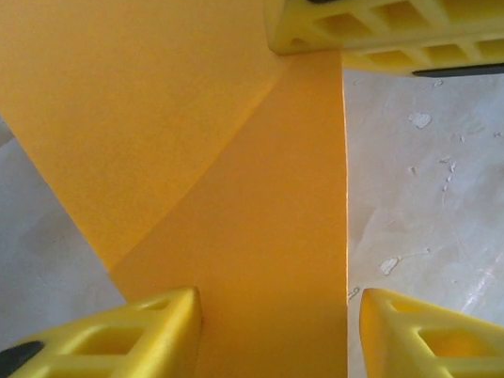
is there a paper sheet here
yep
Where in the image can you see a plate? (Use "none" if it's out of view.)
none
